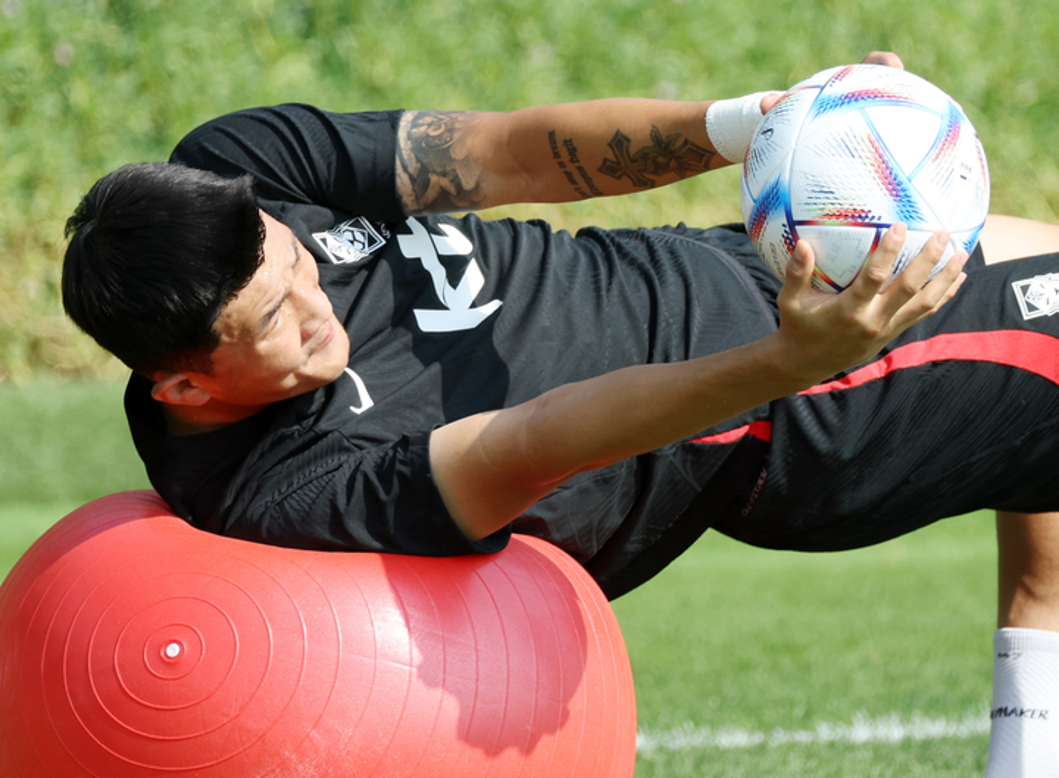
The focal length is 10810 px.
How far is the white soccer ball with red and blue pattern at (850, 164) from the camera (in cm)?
985.3
